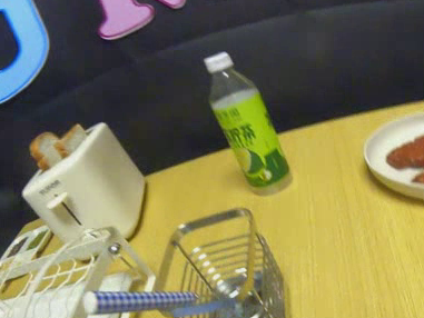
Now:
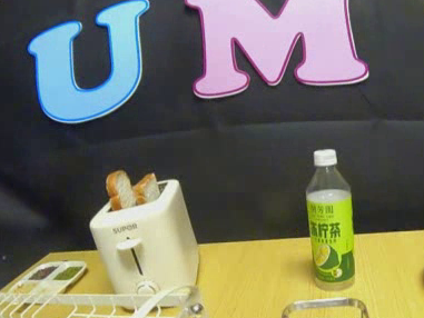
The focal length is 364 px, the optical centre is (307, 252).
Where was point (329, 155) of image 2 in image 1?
[221, 58]
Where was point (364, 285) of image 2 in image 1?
[301, 183]
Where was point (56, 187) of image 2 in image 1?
[9, 163]
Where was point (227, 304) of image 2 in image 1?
[170, 231]
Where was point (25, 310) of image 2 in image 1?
[7, 287]
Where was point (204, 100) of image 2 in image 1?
[113, 41]
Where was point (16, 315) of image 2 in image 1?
[2, 293]
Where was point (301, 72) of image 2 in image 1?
out of view
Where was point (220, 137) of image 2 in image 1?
[140, 69]
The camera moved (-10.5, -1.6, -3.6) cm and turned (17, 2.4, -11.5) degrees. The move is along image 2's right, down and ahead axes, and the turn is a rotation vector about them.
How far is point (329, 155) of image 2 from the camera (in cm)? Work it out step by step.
Match in image 1: (221, 58)
Lens distortion: too large to triangulate
Estimated depth ≈ 45.3 cm
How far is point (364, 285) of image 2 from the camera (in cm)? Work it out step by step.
Match in image 1: (301, 183)
Lens distortion: too large to triangulate
Estimated depth ≈ 53.4 cm
